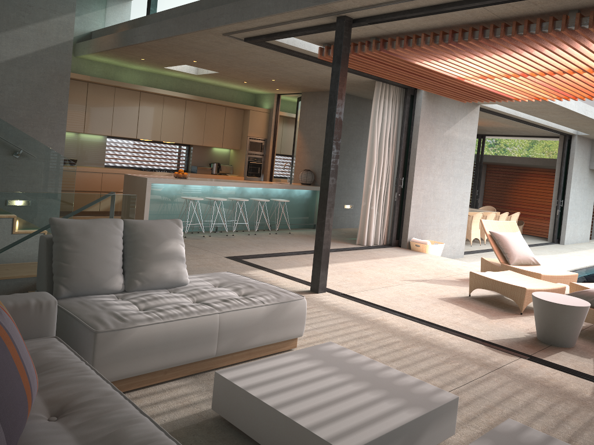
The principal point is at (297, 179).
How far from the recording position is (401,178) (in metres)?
9.43

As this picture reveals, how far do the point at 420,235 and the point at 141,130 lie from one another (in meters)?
5.87

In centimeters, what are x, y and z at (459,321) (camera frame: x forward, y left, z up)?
(499, -158, -138)

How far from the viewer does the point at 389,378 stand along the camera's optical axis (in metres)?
2.80

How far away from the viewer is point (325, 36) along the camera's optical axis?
6.31 metres

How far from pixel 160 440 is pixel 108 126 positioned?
351 inches

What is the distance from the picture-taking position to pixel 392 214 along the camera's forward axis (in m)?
9.60

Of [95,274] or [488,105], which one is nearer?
[95,274]

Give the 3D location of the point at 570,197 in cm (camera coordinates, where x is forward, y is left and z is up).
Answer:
(1513, -807, -53)

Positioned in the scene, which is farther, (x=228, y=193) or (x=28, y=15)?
(x=228, y=193)

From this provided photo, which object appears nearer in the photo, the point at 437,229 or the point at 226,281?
the point at 226,281

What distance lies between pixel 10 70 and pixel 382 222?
6.36 m

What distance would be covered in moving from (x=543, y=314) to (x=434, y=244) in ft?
18.2

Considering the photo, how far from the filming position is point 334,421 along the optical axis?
2.27 meters

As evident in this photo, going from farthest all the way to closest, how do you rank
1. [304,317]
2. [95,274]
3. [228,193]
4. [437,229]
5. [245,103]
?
[245,103] > [437,229] > [228,193] > [304,317] > [95,274]

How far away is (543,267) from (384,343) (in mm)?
3967

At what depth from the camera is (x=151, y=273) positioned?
3544mm

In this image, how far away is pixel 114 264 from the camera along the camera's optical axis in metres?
3.39

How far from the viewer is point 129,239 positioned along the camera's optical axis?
11.6 feet

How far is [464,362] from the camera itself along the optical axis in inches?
151

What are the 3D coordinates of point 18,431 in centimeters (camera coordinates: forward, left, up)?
(152, 82, -75)

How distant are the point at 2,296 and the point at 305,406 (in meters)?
1.57

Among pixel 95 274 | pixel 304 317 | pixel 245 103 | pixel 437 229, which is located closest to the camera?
pixel 95 274
